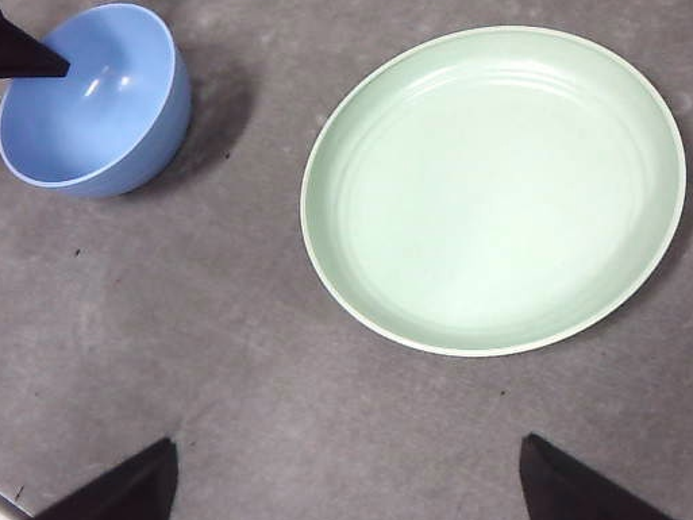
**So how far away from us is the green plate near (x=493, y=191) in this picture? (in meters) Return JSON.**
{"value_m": 0.350}

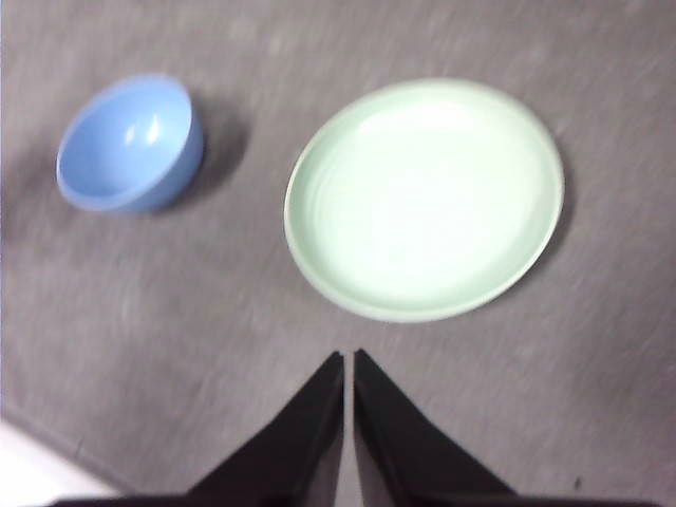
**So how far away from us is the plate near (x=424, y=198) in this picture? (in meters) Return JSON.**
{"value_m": 0.371}

